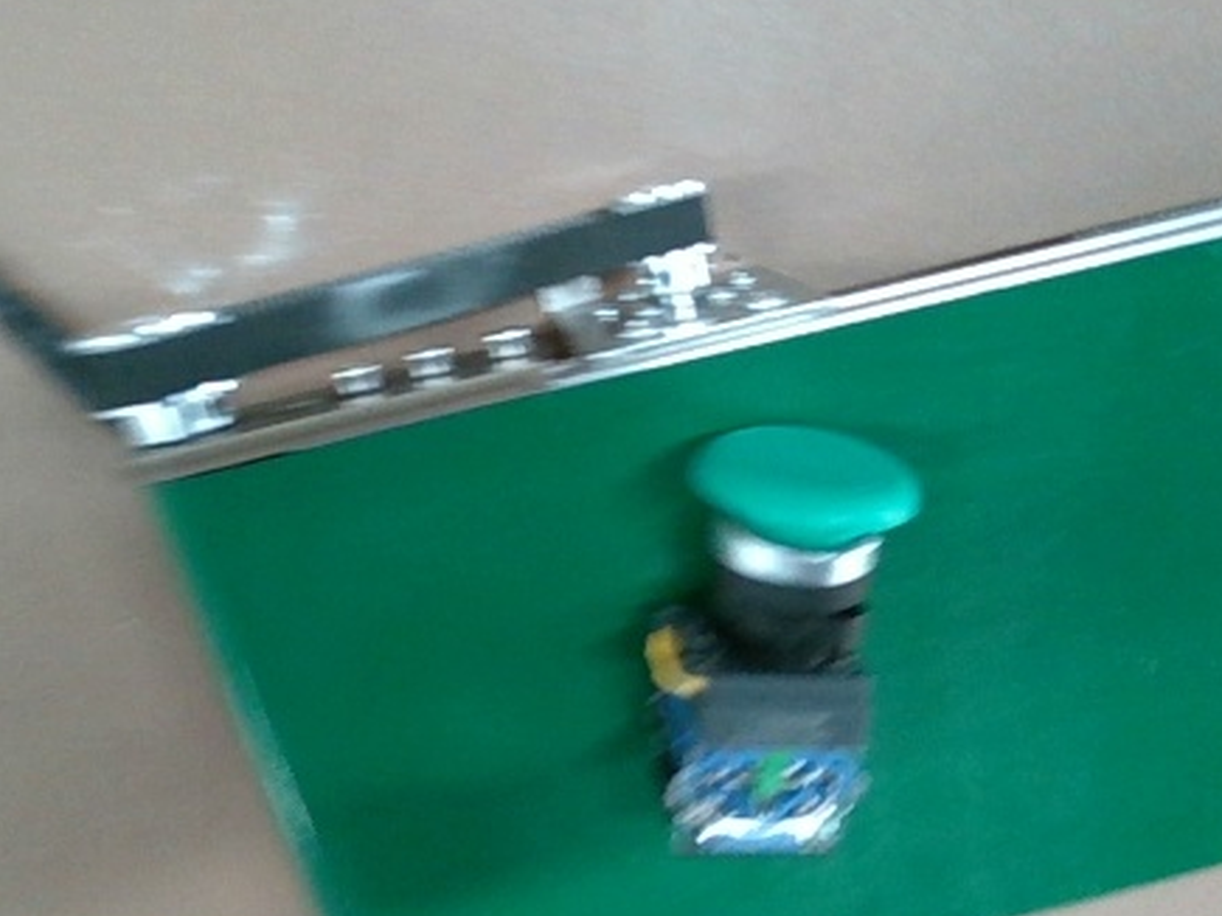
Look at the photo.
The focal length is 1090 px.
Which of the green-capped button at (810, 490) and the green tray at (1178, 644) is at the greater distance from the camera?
green tray

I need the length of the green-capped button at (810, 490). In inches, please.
1.7

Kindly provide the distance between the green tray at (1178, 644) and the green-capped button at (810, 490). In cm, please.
9.8

